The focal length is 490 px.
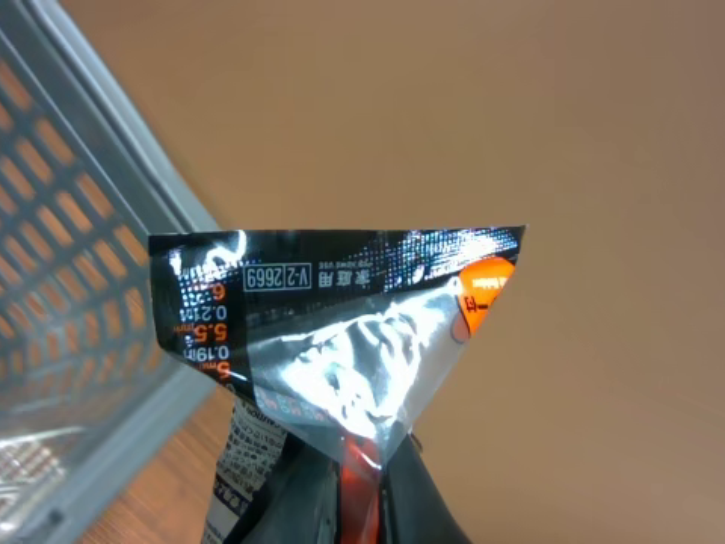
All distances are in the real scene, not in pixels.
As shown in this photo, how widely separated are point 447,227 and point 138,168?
0.389m

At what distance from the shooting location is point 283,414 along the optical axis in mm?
76

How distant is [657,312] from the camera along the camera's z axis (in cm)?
55.4

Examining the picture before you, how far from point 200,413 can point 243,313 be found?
1.752 ft

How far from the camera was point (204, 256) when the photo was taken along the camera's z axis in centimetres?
7.4

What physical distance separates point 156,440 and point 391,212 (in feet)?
1.328

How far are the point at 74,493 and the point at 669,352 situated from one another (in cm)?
60.8

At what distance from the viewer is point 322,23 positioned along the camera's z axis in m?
0.512

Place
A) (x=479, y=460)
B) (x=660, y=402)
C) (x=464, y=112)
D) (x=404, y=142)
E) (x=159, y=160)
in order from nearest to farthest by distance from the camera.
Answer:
(x=159, y=160)
(x=464, y=112)
(x=404, y=142)
(x=660, y=402)
(x=479, y=460)

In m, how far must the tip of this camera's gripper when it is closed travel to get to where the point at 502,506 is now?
0.854

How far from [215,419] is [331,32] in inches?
17.74

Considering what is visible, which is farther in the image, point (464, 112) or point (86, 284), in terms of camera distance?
point (464, 112)

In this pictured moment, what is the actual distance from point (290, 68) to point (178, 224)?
339mm

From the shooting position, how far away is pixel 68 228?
11.93 inches

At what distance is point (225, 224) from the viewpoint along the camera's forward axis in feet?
2.266

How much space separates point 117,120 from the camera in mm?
261

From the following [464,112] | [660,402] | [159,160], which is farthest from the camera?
[660,402]

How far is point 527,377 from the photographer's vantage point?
0.665 m

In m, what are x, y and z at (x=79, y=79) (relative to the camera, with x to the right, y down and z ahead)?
(-0.151, -0.103, 0.259)

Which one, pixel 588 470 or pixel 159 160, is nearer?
pixel 159 160

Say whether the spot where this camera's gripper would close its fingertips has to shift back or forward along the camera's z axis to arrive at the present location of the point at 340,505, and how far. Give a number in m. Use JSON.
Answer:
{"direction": "back", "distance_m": 0.021}

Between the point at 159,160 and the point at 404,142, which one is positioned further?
the point at 404,142

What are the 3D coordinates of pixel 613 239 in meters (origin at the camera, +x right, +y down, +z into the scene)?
(0.272, -0.035, 0.529)

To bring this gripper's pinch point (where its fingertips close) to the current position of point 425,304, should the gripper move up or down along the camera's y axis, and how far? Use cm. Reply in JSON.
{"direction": "up", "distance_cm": 2.9}

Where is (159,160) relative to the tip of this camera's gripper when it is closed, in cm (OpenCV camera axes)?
(-11.1, -9.5, 17.4)

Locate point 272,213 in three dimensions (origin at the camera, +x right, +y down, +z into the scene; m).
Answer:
(-0.121, -0.078, 0.658)

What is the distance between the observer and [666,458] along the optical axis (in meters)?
0.660
